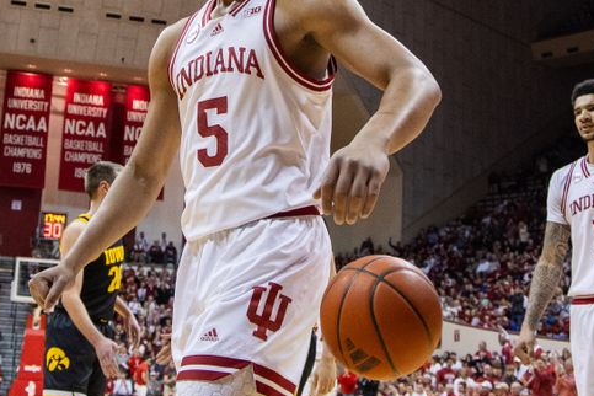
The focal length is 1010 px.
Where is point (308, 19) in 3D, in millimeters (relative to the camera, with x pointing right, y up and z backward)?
(30, 490, -2734)

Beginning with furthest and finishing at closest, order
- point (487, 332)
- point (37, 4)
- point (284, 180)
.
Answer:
1. point (37, 4)
2. point (487, 332)
3. point (284, 180)

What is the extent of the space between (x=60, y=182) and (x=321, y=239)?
2710 centimetres

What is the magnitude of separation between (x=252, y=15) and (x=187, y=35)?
32 centimetres

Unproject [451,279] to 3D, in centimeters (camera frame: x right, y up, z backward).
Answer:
(417, -220, -2720)

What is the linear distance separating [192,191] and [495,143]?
2993cm

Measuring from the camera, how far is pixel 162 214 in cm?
3093

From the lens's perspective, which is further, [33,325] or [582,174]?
[33,325]

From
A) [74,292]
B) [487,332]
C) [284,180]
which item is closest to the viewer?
[284,180]

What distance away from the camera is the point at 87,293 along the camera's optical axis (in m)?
5.86

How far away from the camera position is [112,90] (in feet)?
98.8

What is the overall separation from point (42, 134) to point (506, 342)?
15870 millimetres

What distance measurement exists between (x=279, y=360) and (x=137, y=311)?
888 inches

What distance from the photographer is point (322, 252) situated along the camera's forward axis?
2811 mm

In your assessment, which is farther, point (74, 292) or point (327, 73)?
point (74, 292)

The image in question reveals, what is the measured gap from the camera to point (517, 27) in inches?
1279

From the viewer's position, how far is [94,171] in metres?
5.92

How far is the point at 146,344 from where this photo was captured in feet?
73.3

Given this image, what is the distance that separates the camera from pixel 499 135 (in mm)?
32173

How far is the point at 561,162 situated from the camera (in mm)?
31311

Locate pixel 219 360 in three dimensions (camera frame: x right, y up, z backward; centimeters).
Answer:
(-20, -41, -256)

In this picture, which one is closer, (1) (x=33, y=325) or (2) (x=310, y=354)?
(2) (x=310, y=354)

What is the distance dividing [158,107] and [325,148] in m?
0.68
